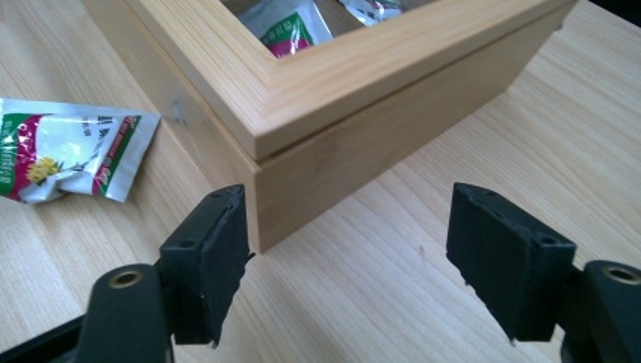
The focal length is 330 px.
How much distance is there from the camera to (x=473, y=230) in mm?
86

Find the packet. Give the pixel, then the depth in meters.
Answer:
(67, 156), 0.162 meters

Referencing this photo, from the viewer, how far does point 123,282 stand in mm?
63

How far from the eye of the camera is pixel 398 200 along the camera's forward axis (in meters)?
0.19

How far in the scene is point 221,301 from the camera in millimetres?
74

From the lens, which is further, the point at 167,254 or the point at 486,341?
the point at 486,341

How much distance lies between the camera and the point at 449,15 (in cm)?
13.5

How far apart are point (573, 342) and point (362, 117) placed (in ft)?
0.28

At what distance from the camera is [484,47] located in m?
0.15

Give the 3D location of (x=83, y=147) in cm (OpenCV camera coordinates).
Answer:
(-11.9, -1.7, 16.4)

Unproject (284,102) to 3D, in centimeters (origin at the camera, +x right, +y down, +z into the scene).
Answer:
(-1.0, -2.4, 9.8)

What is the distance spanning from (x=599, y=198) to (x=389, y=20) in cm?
19.0

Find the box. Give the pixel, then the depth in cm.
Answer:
(363, 91), 10.7 cm

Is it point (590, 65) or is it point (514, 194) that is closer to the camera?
point (514, 194)

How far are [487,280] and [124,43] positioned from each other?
0.20 m

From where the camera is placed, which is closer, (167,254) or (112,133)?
(167,254)

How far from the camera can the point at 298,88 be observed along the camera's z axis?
0.332 feet

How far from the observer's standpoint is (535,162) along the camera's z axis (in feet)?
0.72

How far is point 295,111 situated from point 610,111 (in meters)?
0.29
